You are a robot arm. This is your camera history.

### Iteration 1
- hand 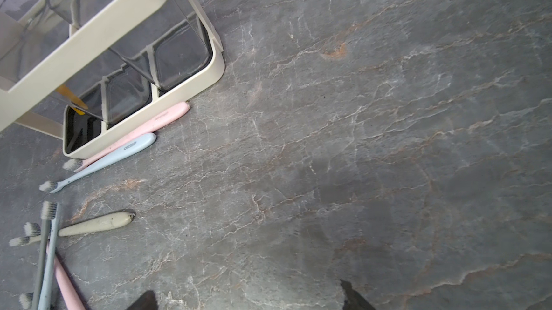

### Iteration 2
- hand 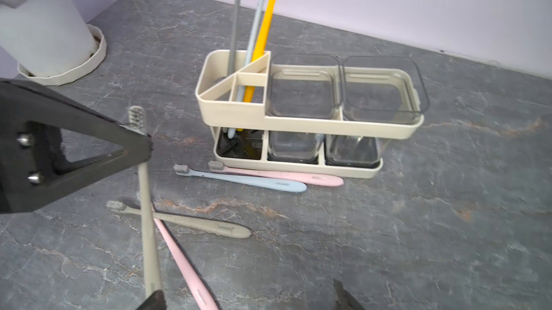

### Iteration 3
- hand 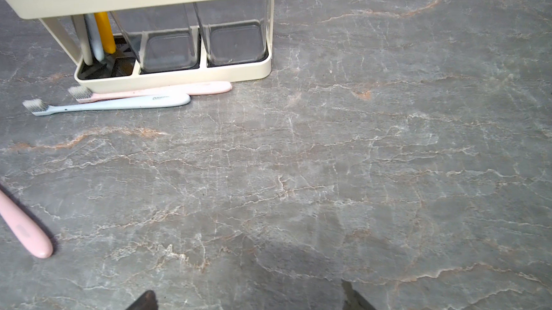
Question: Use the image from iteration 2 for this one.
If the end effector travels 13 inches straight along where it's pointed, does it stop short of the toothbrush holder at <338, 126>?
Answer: no

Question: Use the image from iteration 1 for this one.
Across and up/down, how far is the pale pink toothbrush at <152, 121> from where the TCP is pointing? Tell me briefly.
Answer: That's 4.3 inches left and 1.5 inches up.

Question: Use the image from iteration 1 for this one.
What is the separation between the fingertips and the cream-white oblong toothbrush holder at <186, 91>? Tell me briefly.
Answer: approx 7.9 inches

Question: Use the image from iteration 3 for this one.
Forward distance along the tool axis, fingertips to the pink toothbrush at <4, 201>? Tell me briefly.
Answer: 4.2 inches or so.

